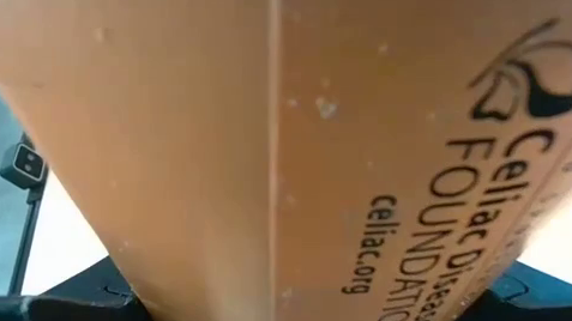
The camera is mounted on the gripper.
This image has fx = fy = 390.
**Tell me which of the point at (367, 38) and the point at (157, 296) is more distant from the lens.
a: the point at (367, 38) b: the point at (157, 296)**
b

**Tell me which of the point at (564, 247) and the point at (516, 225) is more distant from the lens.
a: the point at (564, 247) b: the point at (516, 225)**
a

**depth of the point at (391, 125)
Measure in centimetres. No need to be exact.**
4 cm

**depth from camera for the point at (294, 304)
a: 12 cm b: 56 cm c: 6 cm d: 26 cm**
c

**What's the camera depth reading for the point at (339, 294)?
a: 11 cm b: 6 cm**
b

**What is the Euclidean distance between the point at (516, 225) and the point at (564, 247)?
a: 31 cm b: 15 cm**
a

